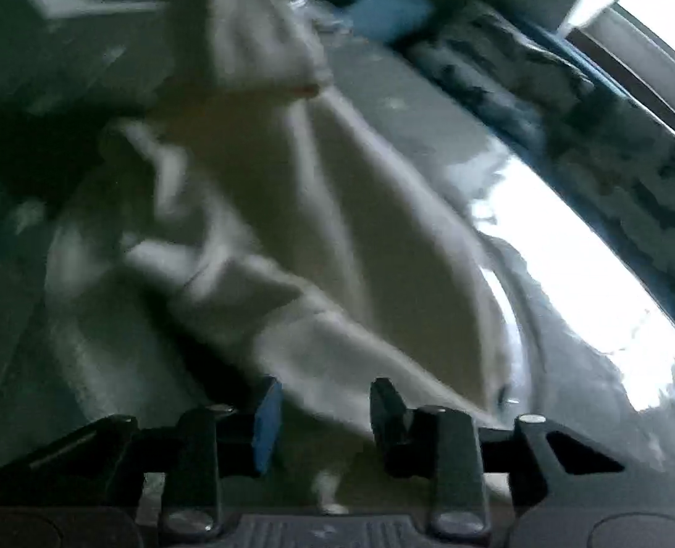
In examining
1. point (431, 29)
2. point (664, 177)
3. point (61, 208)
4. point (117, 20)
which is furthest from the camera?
point (431, 29)

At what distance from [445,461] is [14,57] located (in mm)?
411

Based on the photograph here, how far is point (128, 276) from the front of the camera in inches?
8.29

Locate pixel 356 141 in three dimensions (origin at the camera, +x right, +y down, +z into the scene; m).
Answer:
(0.012, -0.082, 0.277)

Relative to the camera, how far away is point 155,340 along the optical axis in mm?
199

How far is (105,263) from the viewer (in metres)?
0.210

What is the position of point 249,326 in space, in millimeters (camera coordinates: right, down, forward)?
(-36, 21, 184)

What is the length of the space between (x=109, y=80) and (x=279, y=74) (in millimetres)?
155

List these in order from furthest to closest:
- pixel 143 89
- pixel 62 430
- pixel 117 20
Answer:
1. pixel 117 20
2. pixel 143 89
3. pixel 62 430

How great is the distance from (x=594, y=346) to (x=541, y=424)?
1.024ft

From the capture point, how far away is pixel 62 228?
212 millimetres

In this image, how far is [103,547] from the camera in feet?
0.151

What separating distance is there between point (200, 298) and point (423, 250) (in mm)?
128

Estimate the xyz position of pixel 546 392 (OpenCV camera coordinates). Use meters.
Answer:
(0.144, 0.081, 0.285)

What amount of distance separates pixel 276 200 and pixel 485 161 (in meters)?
0.297

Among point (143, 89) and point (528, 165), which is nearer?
point (143, 89)

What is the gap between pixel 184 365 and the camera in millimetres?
198

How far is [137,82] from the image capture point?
1.042 feet

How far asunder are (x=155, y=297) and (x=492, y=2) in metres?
1.989

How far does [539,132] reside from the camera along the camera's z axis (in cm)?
152.0

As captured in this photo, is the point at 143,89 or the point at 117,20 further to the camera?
the point at 117,20

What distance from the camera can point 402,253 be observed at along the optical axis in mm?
261

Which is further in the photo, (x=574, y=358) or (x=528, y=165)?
(x=528, y=165)
